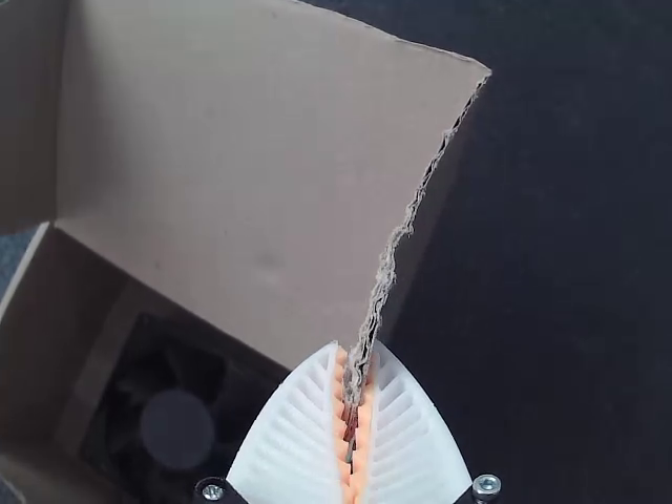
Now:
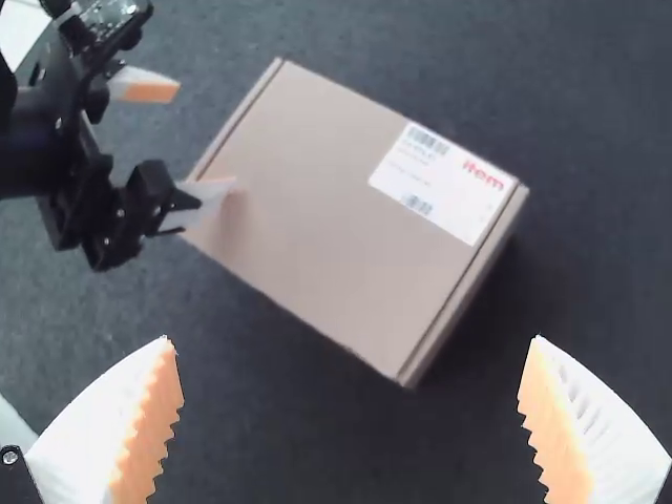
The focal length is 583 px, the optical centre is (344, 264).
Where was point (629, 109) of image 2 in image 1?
[558, 211]
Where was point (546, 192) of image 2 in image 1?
[432, 353]
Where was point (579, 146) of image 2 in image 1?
[482, 278]
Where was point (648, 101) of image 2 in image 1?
[586, 194]
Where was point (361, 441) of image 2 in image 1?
out of view
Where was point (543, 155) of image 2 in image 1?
[429, 299]
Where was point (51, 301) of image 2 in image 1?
out of view
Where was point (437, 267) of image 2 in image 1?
out of view
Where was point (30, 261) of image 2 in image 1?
out of view
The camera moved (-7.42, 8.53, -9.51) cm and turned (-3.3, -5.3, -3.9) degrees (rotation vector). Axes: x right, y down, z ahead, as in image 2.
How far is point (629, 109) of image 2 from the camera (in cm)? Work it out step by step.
Same point in image 1: (558, 211)
Lens distortion: too large to triangulate
Estimated depth ~ 39.6 cm
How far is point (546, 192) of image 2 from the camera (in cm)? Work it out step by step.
Same point in image 1: (432, 353)
Lens distortion: too large to triangulate
Estimated depth ~ 39.3 cm
